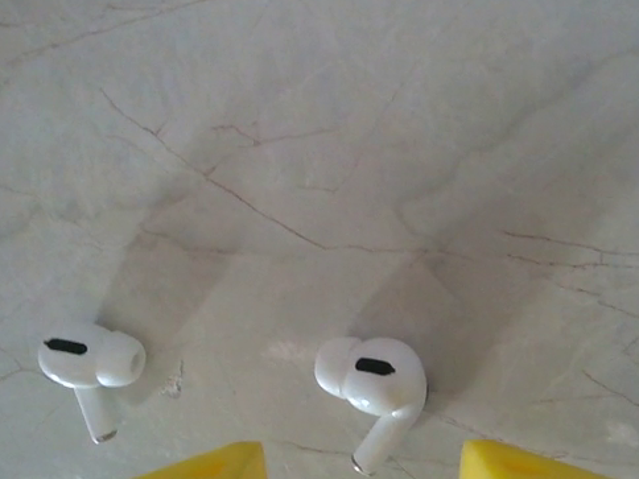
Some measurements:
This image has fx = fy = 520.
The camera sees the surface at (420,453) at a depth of 11.0 cm.
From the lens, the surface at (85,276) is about 13.1 cm away.
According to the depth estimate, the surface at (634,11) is 8.3 cm from the camera.
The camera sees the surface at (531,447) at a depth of 10.2 cm.
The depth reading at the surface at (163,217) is 12.0 cm.
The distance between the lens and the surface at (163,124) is 11.6 cm.
